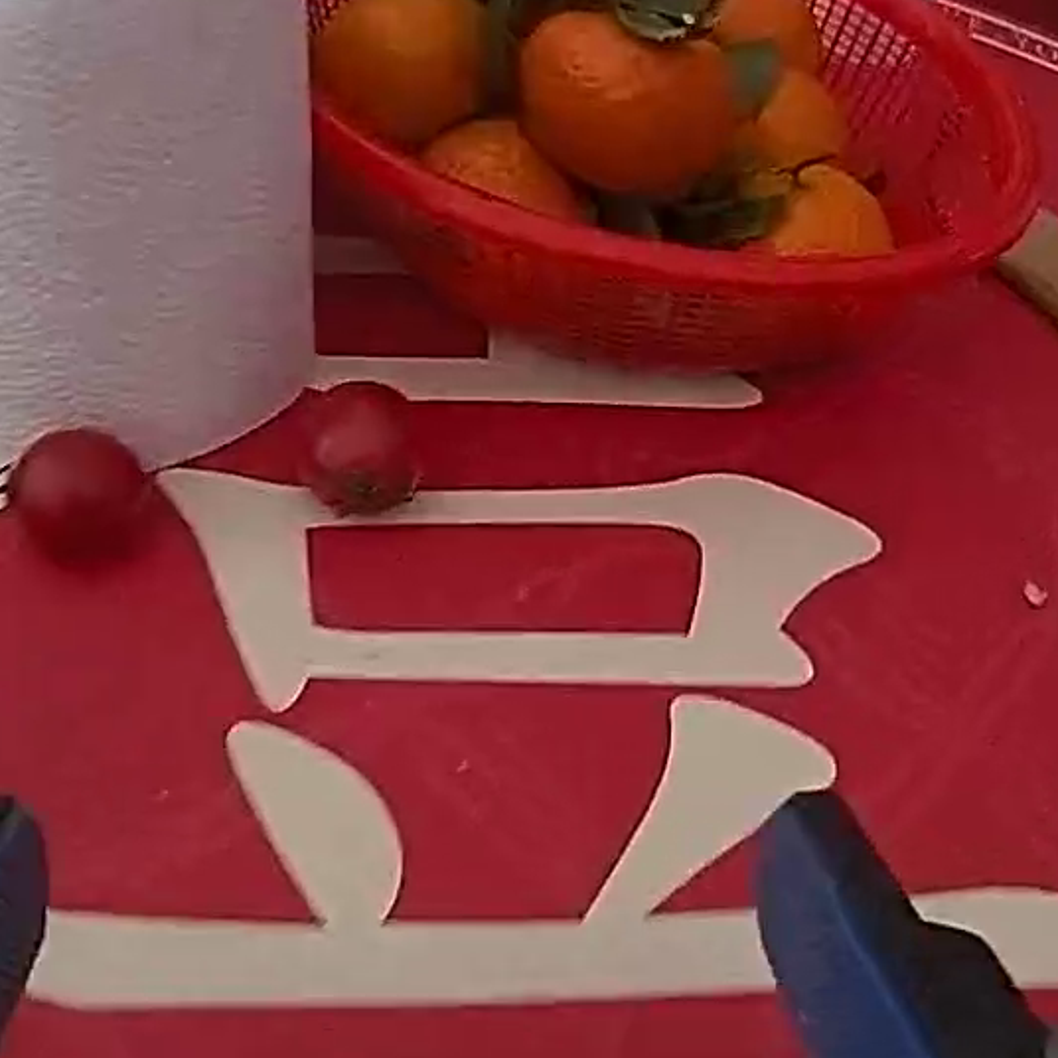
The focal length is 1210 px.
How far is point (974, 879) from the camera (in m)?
0.173
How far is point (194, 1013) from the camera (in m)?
0.156
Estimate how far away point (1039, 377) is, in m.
0.251
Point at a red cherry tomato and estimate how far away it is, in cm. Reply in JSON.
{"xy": [356, 423], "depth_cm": 20.2}
